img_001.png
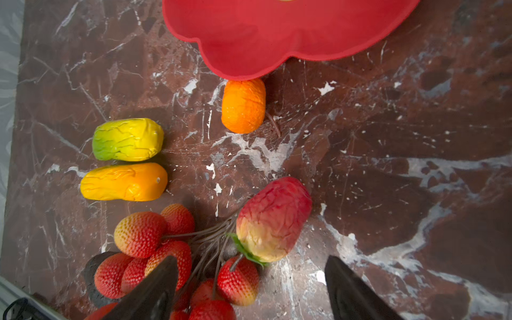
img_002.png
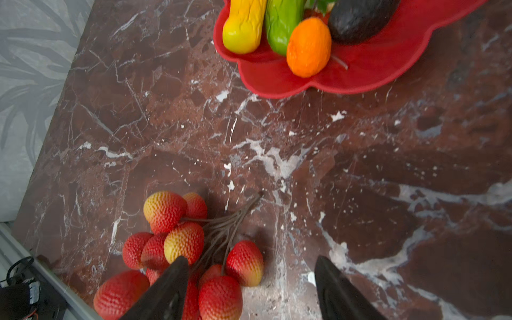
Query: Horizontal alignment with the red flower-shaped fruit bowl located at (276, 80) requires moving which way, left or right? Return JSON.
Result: {"answer": "right"}
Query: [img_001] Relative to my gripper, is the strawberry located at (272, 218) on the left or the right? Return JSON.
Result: {"answer": "right"}
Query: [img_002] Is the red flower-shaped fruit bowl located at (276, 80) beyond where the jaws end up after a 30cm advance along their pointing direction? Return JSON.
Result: {"answer": false}
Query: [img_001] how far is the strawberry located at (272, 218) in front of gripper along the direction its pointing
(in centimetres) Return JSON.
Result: {"answer_cm": 4.0}
